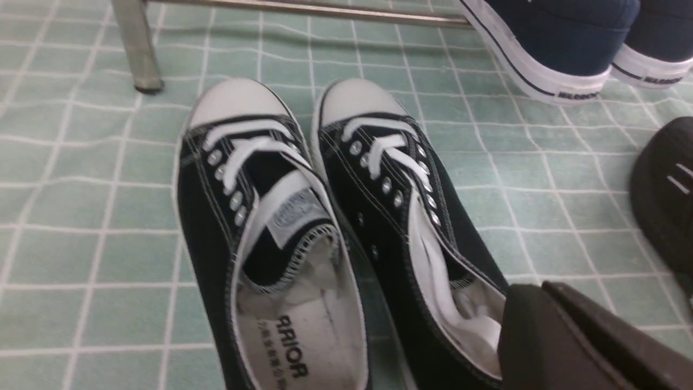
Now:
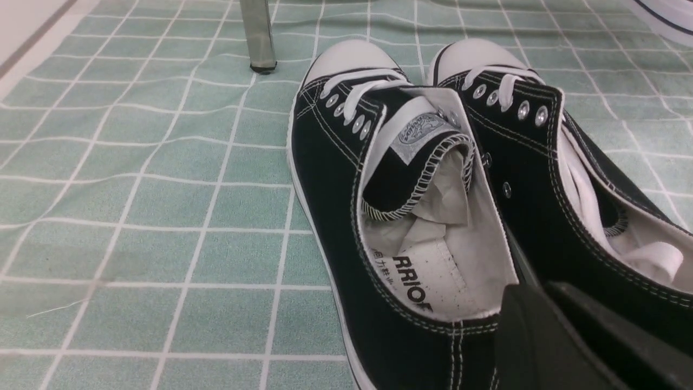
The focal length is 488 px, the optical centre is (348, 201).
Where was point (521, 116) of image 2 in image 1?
[385, 190]
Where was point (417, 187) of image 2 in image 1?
[288, 269]
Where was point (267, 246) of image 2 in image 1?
[155, 302]
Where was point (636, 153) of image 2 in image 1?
[497, 188]
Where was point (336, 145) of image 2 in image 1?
[216, 216]
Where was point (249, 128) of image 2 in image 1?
[134, 163]
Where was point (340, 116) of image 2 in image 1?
[220, 181]
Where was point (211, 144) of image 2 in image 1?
[95, 185]
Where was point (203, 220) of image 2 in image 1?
[89, 275]
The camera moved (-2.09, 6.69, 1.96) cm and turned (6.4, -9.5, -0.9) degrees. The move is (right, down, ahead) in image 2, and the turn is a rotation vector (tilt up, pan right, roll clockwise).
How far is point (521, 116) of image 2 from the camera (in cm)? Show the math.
Match in image 1: (385, 190)
Lens distortion: small
Without the rotation = (385, 190) rotated by (-6.4, 9.5, 0.9) degrees = (468, 246)
Disparity in y = 246 - 116 = 130 px
Pixels from centre = 246 - 201 = 45 px
Depth = (focal length · move down - pixels from centre · move ahead) / disparity = (488 · 6.69 - 45 · 1.96) / 130 = (3264.72 - 88.2) / 130 = 3176.52 / 130 = 24.4 cm
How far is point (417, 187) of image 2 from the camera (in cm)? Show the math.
Match in image 1: (288, 269)
Lens distortion: small
Without the rotation = (288, 269) rotated by (-6.4, 9.5, 0.9) degrees = (367, 325)
Disparity in y = 325 - 187 = 138 px
Pixels from centre = 325 - 201 = 124 px
Depth = (focal length · move down - pixels from centre · move ahead) / disparity = (488 · 6.69 - 124 · 1.96) / 138 = (3264.72 - 243.04) / 138 = 3021.68 / 138 = 21.9 cm
